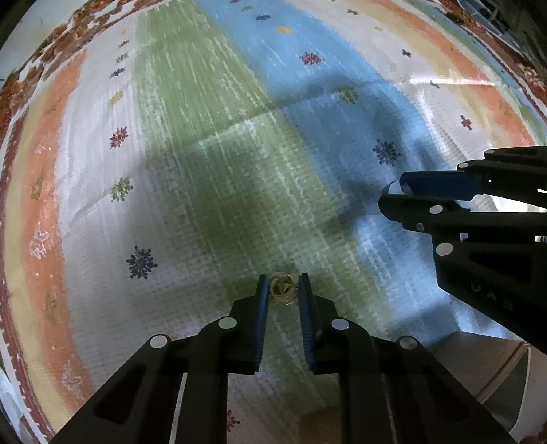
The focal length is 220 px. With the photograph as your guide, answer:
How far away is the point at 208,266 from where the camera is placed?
12.9 cm

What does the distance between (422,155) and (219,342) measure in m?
0.187

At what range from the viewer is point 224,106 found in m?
0.156

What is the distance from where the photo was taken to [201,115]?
154 mm

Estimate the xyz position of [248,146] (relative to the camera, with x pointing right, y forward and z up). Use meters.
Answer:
(-0.017, 0.147, 0.052)

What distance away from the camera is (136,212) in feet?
0.445

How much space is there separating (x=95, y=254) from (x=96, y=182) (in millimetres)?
61

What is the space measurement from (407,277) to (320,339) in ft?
0.301

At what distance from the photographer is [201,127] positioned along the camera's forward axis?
15.1 cm

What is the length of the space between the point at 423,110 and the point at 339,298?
0.189 meters

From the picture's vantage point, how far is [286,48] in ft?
0.573

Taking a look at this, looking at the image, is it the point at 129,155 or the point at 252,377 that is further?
the point at 129,155

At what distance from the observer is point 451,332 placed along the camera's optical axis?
4.43 inches

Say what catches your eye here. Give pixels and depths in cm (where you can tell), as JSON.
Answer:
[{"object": "small gold ring", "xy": [282, 292]}, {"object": "striped cloth", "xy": [205, 151], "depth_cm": 14.6}]

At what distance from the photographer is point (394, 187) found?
0.426 ft

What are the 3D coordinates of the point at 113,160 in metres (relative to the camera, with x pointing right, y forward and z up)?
(-0.133, 0.146, 0.052)

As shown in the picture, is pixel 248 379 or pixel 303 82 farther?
pixel 303 82

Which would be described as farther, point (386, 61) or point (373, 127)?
point (386, 61)
